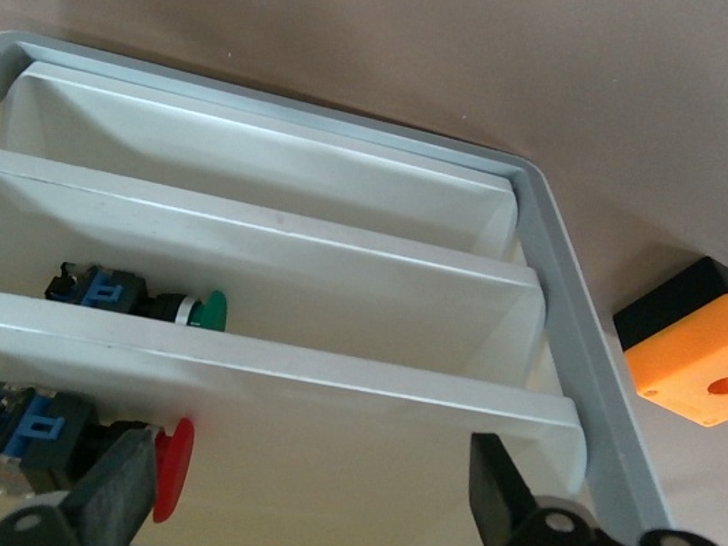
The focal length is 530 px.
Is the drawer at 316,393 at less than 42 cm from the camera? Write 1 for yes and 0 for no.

1

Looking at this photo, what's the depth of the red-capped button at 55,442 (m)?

Looks like 0.190 m.

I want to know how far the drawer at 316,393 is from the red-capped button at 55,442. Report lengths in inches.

Just about 3.9 in.

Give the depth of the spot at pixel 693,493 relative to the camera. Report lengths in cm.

Roughly 59.2 cm from the viewpoint.

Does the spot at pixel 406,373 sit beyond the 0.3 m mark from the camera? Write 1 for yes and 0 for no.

0

